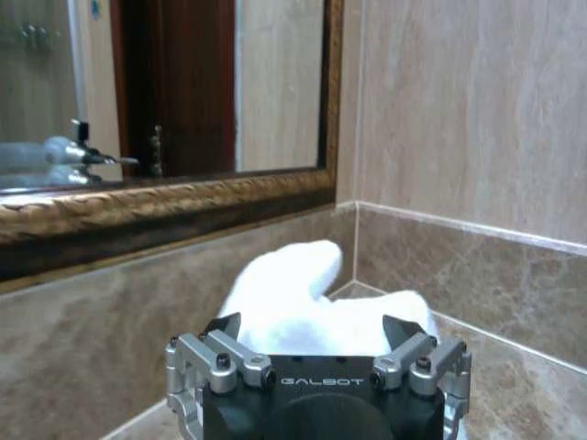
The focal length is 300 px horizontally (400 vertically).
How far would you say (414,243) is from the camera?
50.7 cm

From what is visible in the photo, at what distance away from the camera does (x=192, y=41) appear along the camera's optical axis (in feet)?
3.08

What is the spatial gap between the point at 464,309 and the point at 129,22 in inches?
53.77

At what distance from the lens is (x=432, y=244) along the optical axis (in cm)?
48.9

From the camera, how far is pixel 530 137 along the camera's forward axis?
408 mm

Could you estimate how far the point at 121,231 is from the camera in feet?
0.82

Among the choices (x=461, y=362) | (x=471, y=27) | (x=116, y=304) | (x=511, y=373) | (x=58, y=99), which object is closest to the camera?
(x=461, y=362)

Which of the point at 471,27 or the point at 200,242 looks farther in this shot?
the point at 471,27

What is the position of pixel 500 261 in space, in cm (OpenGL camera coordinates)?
(29.3, -4.4, -43.0)

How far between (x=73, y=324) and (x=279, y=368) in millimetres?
197

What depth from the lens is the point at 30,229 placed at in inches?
7.88

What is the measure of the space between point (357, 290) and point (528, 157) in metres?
0.30

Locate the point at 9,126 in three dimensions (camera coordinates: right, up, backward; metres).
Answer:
(-1.814, 0.444, -1.873)

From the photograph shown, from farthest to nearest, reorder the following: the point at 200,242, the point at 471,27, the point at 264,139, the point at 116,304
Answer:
the point at 264,139 > the point at 471,27 > the point at 200,242 > the point at 116,304

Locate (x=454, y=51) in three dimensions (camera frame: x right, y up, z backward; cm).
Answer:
(24.0, 19.6, -45.7)

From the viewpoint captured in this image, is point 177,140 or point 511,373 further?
point 177,140

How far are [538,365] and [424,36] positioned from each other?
1.298 feet

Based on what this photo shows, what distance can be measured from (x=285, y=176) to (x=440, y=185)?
26.5 centimetres

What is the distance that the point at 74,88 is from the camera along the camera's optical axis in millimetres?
1452

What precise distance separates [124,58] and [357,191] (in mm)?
1120

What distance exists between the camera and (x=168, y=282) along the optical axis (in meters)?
0.29

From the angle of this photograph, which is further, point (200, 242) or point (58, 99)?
point (58, 99)

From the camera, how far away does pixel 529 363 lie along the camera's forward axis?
39.6 cm
